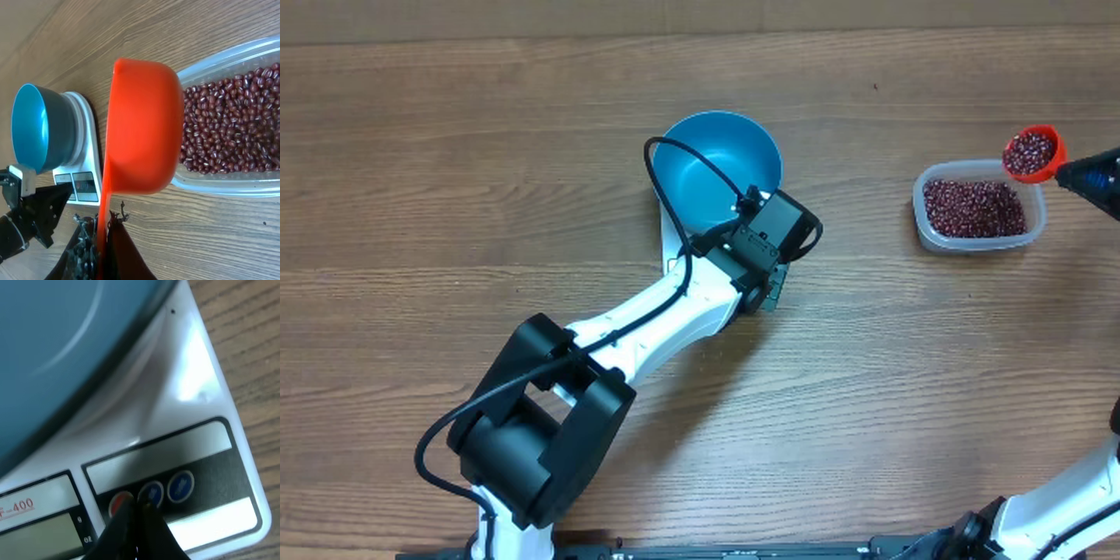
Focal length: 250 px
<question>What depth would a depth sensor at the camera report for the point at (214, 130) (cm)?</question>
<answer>about 26.1 cm</answer>
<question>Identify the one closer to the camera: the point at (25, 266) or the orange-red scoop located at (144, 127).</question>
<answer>the orange-red scoop located at (144, 127)</answer>
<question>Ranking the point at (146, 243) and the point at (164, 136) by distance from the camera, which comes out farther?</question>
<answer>the point at (146, 243)</answer>
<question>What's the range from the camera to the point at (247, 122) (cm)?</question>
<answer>about 24.7 cm</answer>
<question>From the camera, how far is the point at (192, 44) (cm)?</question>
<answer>about 32.3 cm</answer>
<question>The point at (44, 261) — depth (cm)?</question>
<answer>about 62.1 cm</answer>
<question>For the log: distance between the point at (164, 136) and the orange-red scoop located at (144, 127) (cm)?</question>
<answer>about 0.8 cm</answer>
